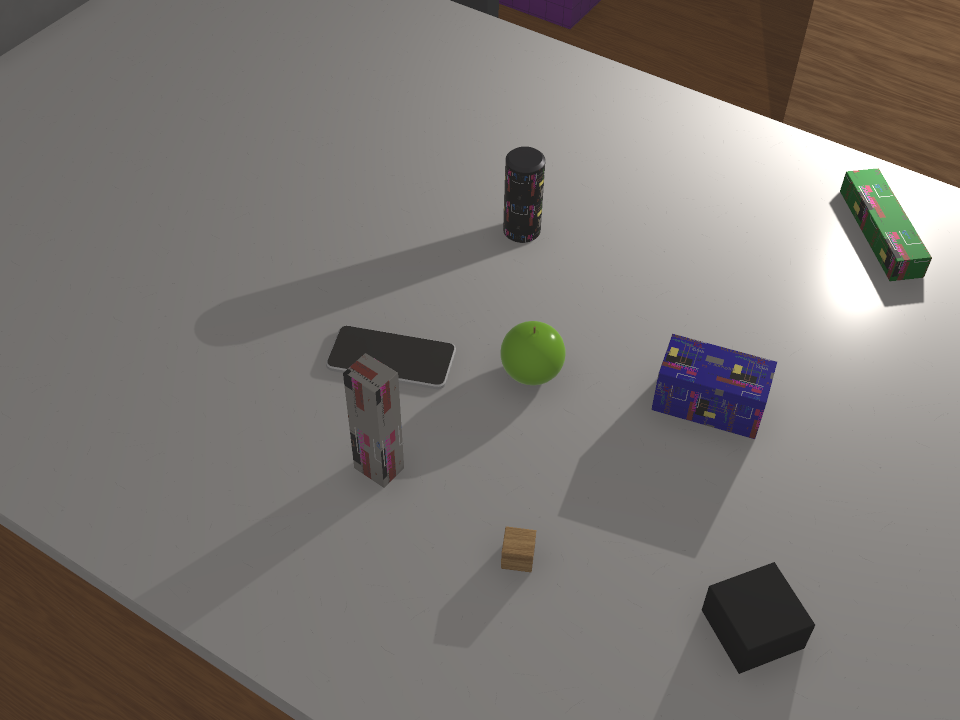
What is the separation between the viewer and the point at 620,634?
1.235 m

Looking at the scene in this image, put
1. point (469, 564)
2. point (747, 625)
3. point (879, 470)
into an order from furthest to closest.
1. point (879, 470)
2. point (469, 564)
3. point (747, 625)

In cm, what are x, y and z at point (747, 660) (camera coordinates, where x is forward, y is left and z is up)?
(118.7, -27.2, -30.6)

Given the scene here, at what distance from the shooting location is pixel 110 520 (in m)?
1.321

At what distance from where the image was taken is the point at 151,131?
1.784 metres

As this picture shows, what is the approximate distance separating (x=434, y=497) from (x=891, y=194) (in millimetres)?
805

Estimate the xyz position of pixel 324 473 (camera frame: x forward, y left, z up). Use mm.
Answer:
(1368, 183, -133)

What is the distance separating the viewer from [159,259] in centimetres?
160.0

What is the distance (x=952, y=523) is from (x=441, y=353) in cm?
63.9

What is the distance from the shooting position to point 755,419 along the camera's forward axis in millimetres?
1381

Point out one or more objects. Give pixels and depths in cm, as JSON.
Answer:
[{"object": "box", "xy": [757, 617], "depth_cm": 119.1}]

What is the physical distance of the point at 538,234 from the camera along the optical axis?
5.348 feet

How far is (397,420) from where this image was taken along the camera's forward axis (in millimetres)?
1297

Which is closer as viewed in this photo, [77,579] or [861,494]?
[861,494]

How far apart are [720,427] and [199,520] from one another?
62.5 centimetres

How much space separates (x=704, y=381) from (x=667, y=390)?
0.048 metres

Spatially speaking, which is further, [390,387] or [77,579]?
[77,579]

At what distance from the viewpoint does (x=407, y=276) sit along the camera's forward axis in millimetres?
1584
